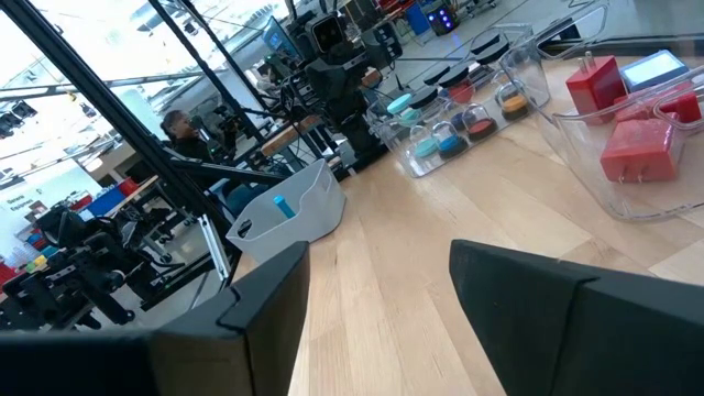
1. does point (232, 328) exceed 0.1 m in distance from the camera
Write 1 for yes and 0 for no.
0
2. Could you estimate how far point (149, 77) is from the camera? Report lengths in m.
approximately 3.618 m
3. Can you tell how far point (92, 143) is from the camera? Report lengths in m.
approximately 3.537 m
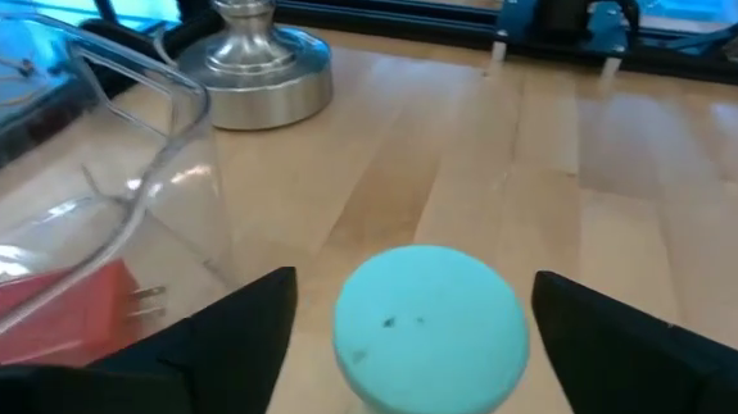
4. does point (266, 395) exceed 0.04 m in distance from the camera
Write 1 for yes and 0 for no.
1
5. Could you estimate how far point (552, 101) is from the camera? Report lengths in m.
approximately 0.360 m
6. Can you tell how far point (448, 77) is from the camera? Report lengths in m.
approximately 0.395 m
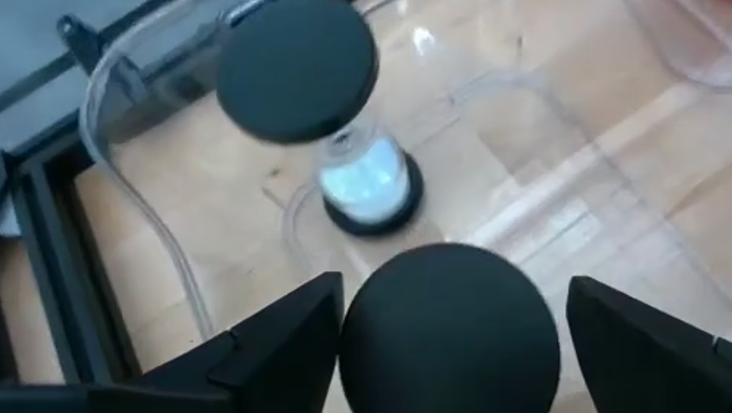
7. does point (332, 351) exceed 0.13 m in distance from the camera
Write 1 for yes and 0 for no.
0
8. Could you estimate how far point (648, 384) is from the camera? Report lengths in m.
approximately 0.071 m
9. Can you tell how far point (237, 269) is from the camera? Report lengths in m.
approximately 0.233 m
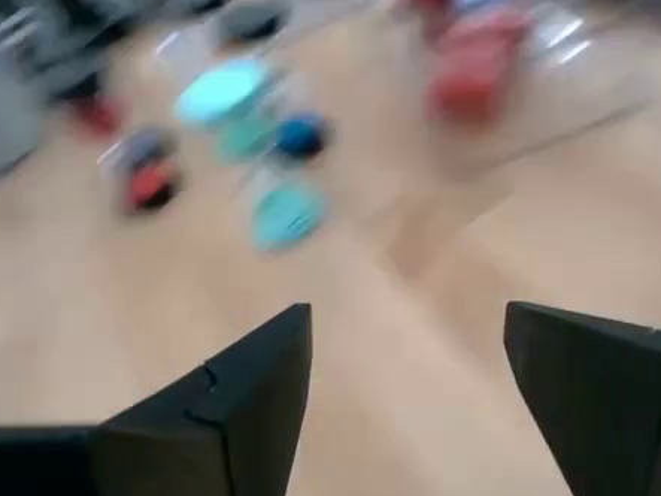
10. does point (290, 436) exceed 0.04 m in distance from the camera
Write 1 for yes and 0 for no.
1
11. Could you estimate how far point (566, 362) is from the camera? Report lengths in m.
approximately 0.078 m
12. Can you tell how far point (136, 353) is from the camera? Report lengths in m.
approximately 0.280 m
